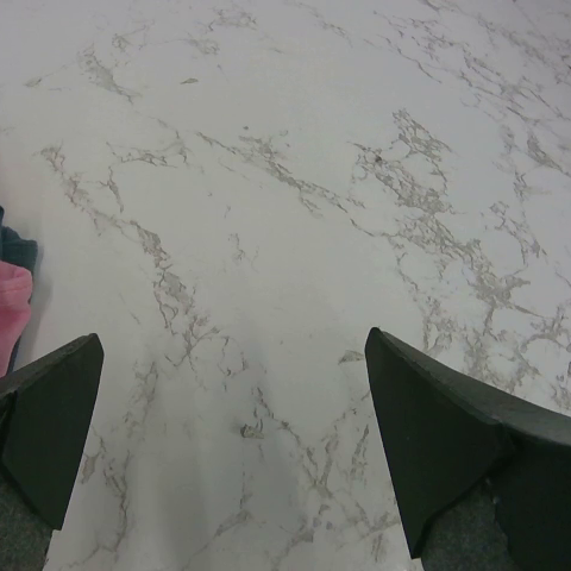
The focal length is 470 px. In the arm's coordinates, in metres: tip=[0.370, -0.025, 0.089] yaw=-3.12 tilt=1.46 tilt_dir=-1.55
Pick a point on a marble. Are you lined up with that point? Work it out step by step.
Marble: at (250, 183)
Where the gripper would land if lowered vertically: (233, 419)
Gap right in the picture: about 0.011 m
Gap up in the picture: about 0.143 m
Picture right, in the arm's axes = (cos(yaw), sin(yaw)) = (cos(-3.12), sin(-3.12)) = (-1.000, -0.022)
Picture up, in the arm's axes = (-sin(yaw), cos(yaw)) = (0.022, -1.000)
Move = gap right * picture right + gap up * picture up = 0.011 * (-1.000, -0.022) + 0.143 * (0.022, -1.000) = (-0.008, -0.143) m
Target = tip + move = (0.370, -0.025) + (-0.008, -0.143) = (0.362, -0.168) m
Length of the move = sqrt((-0.008)^2 + (-0.143)^2) = 0.143 m
Lined up (within 0.02 m)? 0.143 >= 0.02, so no
